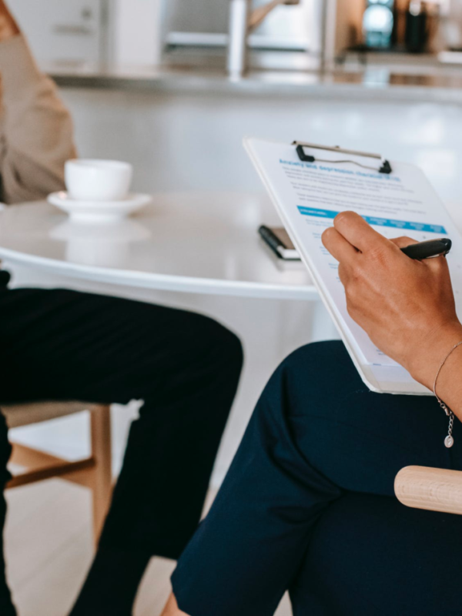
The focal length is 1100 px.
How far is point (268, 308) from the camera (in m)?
2.35
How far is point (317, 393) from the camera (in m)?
1.15
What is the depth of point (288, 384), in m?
1.16
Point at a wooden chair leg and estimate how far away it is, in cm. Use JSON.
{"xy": [101, 465], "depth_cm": 188.2}
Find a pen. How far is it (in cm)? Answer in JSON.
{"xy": [428, 249], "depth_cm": 108.5}
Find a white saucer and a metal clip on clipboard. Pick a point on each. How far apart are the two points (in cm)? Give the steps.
White saucer: pixel (98, 207), depth ~ 154.7 cm
Metal clip on clipboard: pixel (312, 159), depth ~ 129.9 cm
Difference in the image plane ~ 28.5 cm
Depth difference = 154.7 - 129.9 = 24.8 cm
Straight-line distance = sqrt(difference in the image plane**2 + depth difference**2) = sqrt(28.5**2 + 24.8**2) = 37.8 cm
